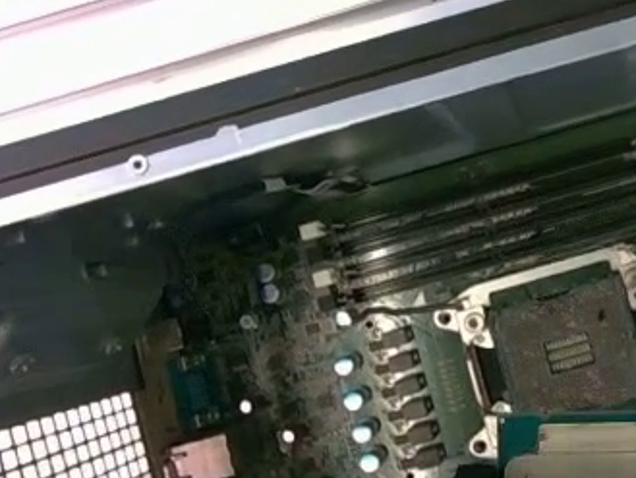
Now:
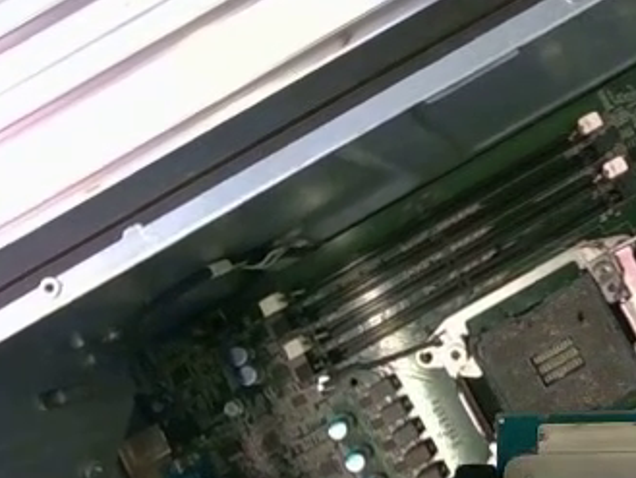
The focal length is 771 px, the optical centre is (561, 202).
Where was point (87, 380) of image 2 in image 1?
[127, 260]
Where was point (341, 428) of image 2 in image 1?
[347, 365]
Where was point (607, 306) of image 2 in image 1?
[630, 312]
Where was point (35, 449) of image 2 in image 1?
[70, 314]
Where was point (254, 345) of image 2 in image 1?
[283, 266]
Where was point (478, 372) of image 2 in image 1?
[490, 344]
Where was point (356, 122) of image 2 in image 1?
[463, 79]
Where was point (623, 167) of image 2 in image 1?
out of view
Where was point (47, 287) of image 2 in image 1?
[135, 163]
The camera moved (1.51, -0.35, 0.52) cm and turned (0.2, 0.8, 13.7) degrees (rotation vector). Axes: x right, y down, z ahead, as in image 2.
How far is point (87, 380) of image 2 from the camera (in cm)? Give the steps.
Match in image 1: (127, 260)
Lens distortion: too large to triangulate
Depth by eye ≈ 25.6 cm
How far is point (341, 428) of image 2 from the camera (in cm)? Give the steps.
Match in image 1: (347, 365)
Lens distortion: small
With the camera's turn undone = (347, 365) rotated by (-0.2, -0.8, -13.7) degrees = (381, 416)
Disparity in x = 381 − 341 = 40 px
Pixels from centre = 381 − 561 = -180 px
Depth = (focal length × move right − pixels from centre × move ahead) / disparity = (771 × 1.51 − (-180) × 0.52) / 40 = (1164.21 − (-93.6)) / 40 = 1257.81 / 40 = 31.4 cm
